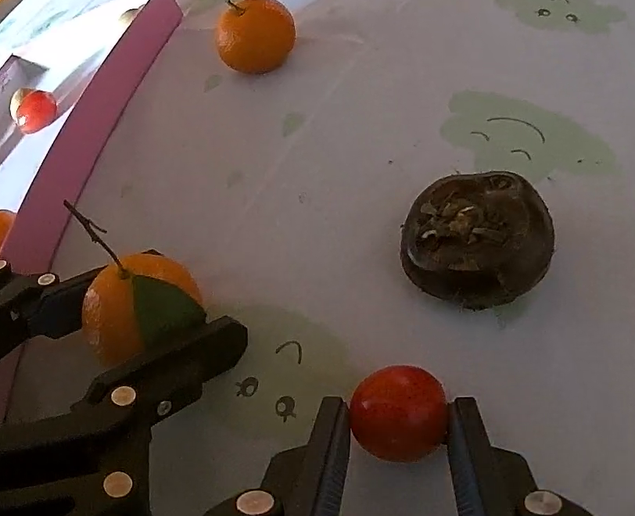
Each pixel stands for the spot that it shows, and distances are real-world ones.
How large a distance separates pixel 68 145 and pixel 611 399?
24.9cm

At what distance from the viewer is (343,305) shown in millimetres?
154

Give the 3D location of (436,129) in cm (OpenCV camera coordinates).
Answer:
(4.5, -5.0, 17.9)

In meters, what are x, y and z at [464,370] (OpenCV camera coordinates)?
(0.042, 0.033, 0.132)

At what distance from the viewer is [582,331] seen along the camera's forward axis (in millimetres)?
126

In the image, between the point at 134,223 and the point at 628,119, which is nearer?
the point at 628,119

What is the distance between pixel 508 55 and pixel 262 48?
112mm

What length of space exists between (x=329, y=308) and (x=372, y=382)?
4.0cm

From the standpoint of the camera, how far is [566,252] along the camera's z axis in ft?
0.457

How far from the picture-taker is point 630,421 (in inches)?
4.27

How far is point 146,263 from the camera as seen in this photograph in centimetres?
14.6

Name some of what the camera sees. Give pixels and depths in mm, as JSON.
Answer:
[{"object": "small red tomato", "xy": [399, 411], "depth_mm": 112}]

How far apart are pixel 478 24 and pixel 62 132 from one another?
207 millimetres

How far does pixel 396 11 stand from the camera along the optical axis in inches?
8.84

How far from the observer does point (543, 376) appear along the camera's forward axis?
0.406 feet

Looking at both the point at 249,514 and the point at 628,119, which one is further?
the point at 628,119

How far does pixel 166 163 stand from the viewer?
214 millimetres

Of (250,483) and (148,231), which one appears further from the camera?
(148,231)
